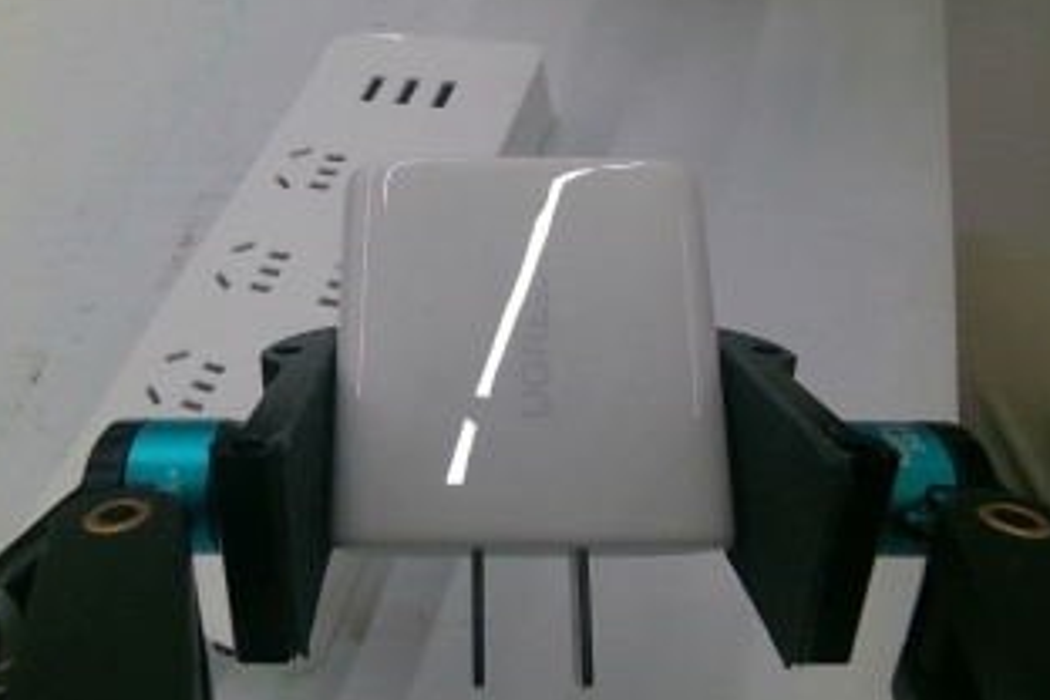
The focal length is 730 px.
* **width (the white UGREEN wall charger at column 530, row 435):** 0.048 meters
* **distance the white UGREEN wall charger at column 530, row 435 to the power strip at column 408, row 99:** 0.193 meters
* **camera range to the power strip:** 0.253 meters
